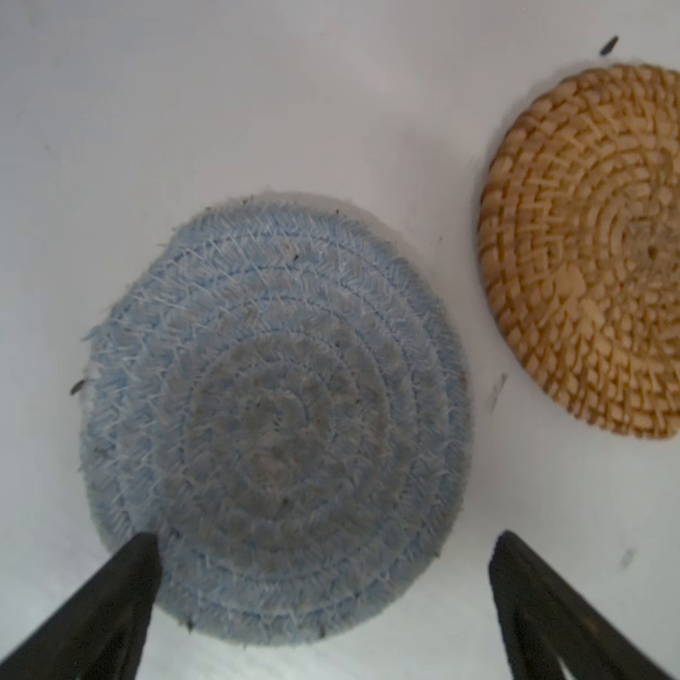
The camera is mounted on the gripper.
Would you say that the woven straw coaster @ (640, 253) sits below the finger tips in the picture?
No.

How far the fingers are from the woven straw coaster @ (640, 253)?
11.8 cm.

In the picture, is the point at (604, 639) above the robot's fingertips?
No.

